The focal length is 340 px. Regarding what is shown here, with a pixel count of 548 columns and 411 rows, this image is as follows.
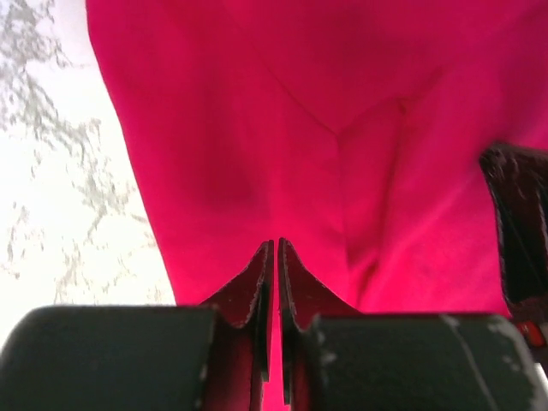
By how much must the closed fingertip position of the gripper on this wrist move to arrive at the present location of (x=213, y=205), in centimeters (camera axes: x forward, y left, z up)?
(0.7, 2.9, 1.9)

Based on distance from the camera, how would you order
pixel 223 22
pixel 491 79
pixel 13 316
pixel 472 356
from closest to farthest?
1. pixel 472 356
2. pixel 223 22
3. pixel 491 79
4. pixel 13 316

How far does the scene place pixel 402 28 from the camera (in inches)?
5.16

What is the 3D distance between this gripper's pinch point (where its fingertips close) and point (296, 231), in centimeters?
2.4

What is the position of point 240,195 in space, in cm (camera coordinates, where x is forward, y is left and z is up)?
(15.5, 1.8, 0.5)

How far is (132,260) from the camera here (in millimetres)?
168

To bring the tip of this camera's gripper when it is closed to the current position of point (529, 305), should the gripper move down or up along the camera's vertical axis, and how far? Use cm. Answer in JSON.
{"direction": "down", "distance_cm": 1.8}

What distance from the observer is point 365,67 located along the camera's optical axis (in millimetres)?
137

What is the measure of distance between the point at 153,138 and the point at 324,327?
126mm

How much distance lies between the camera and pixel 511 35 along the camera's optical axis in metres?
0.14

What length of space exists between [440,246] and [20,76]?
21.4cm

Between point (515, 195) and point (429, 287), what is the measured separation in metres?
0.09

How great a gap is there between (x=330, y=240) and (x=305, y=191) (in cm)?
3.2

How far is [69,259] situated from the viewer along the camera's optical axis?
0.16m

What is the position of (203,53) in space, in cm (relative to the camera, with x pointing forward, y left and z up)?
(12.6, 2.9, 5.8)

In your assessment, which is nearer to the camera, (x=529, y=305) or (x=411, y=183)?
(x=529, y=305)

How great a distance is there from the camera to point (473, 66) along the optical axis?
5.70 inches

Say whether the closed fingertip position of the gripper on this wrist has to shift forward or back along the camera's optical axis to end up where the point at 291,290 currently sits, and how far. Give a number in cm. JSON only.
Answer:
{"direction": "back", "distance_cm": 6.1}

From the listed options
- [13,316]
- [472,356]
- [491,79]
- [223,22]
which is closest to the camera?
[472,356]

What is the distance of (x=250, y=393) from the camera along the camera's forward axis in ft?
0.20

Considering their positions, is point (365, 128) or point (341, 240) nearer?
point (365, 128)

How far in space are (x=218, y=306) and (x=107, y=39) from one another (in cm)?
10.3

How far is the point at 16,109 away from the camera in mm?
126

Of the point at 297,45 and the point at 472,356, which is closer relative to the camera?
the point at 472,356

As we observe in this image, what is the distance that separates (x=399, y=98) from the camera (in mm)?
147

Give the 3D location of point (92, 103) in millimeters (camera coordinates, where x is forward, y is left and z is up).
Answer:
(130, 73, 40)
